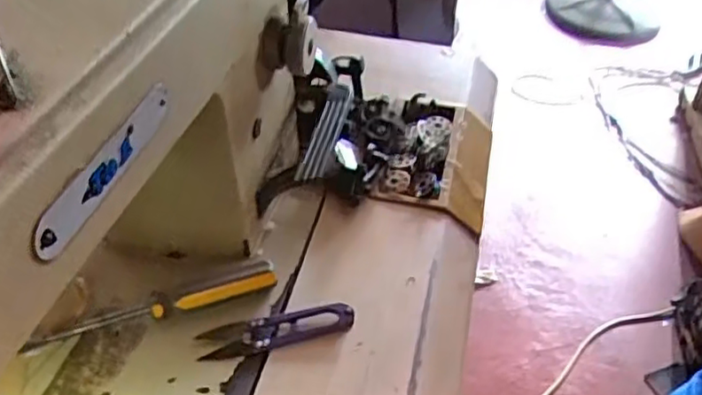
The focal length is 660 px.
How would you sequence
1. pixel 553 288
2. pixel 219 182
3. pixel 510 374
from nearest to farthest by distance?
pixel 219 182 → pixel 510 374 → pixel 553 288

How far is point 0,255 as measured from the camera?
0.224m

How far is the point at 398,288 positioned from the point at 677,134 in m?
1.886

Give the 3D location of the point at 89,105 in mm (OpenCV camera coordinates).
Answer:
(-105, -37, 264)

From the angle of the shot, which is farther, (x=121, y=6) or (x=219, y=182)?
(x=219, y=182)

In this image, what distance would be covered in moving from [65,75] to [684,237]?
5.103 ft

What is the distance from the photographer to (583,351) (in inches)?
53.02

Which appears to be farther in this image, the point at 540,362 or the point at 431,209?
the point at 540,362

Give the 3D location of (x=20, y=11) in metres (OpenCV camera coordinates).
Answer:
(-0.152, -0.086, 0.304)

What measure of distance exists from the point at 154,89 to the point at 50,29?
50 millimetres

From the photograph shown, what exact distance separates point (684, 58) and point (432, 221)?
2.250 m

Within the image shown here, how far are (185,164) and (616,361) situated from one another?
1171 millimetres

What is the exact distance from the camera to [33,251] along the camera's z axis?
238 millimetres

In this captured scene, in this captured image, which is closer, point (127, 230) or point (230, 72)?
point (230, 72)

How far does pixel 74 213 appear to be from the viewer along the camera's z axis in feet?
0.850

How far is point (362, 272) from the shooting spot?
47.2 centimetres

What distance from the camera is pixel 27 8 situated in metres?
0.309

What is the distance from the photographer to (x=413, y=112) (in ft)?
2.090

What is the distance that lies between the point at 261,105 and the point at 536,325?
1.095m

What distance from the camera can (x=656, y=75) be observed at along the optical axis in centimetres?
228.8

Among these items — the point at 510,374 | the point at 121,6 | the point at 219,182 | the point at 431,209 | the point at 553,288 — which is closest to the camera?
the point at 121,6

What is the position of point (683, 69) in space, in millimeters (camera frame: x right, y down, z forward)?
(1188, -457, 2349)

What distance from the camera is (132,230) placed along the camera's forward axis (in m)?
0.461
